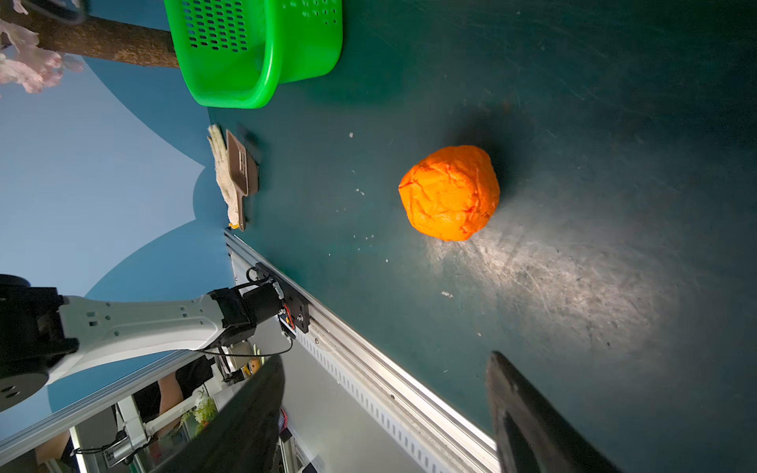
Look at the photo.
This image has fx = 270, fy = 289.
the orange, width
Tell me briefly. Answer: About 2.4 inches across.
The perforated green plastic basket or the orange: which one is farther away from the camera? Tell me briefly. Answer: I'd go with the perforated green plastic basket.
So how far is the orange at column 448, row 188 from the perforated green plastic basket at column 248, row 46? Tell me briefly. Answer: Roughly 14.6 inches.
